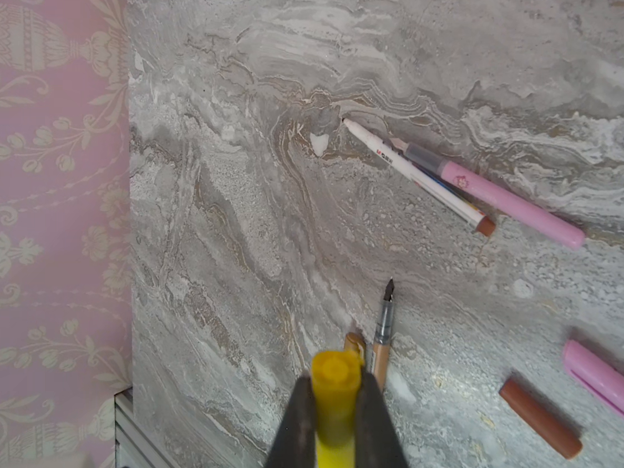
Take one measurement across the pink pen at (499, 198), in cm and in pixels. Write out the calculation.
Actual span: about 12.3 cm
Opposite edges: (391, 140), (583, 243)
Span in pixels = sqrt((583 - 391)^2 + (243 - 140)^2) = 218 px
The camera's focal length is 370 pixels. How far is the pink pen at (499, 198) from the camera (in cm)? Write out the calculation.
Distance = focal length * actual span / span in pixels = 370 * 12.3 / 218 = 20.9 cm
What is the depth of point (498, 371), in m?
0.225
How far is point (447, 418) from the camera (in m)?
0.246
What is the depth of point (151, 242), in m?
0.515
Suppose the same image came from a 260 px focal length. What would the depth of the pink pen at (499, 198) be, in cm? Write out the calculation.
Distance = focal length * actual span / span in pixels = 260 * 12.3 / 218 = 14.7 cm
